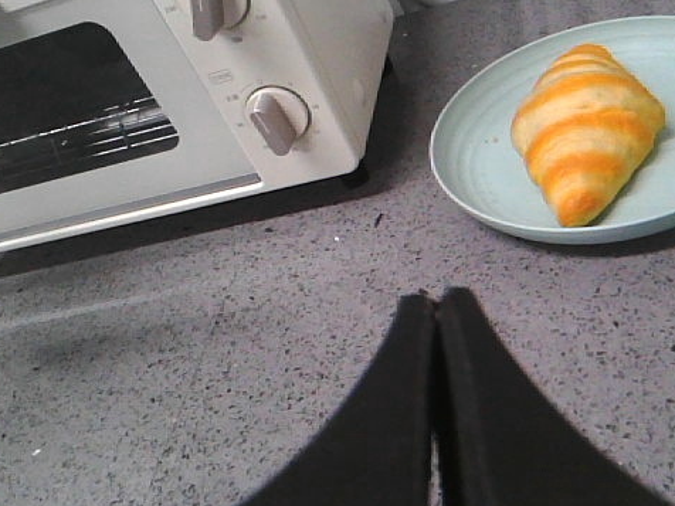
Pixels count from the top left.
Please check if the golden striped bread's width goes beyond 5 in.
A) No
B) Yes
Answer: A) No
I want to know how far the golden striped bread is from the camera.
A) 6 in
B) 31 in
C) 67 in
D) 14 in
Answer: D) 14 in
